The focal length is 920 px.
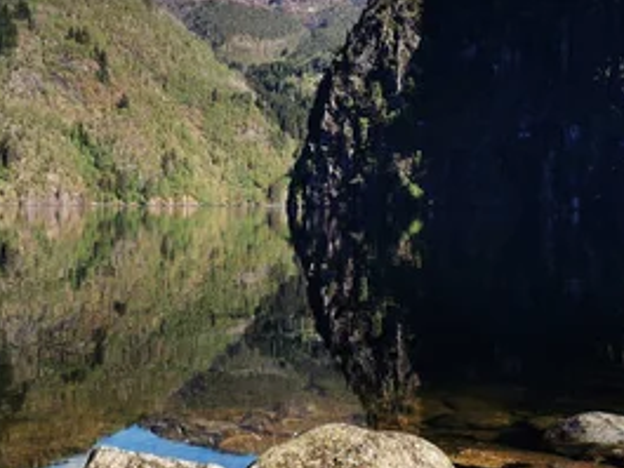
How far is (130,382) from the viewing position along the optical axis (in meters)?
32.7

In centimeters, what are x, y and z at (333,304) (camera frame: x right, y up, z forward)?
(118, -419, 5544)

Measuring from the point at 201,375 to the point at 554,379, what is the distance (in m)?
12.6

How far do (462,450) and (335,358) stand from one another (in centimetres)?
1478

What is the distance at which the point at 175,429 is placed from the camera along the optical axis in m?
27.0

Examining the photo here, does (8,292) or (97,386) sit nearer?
(97,386)

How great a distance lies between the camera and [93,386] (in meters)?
31.4

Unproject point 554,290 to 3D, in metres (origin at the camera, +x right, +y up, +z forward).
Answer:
(15.73, -3.63, 61.98)

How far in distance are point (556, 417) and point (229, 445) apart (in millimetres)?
9496

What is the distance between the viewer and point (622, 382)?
32.3m

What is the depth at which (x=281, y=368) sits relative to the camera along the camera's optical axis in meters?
36.6

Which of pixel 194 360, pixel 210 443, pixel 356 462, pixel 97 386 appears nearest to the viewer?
pixel 356 462

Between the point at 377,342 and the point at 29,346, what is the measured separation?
15050mm

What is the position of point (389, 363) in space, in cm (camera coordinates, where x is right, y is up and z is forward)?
(295, -500, 3643)

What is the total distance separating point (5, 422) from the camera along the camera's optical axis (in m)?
26.1

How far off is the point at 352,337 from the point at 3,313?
18.0 meters

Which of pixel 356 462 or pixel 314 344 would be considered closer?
pixel 356 462

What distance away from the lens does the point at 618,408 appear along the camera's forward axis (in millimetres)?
28744

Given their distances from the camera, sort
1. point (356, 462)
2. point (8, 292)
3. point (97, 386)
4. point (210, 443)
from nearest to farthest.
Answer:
point (356, 462)
point (210, 443)
point (97, 386)
point (8, 292)

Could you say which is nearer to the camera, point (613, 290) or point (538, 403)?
point (538, 403)

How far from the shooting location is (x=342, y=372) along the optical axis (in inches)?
1396

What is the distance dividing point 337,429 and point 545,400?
1692cm

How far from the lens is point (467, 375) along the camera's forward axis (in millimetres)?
33692
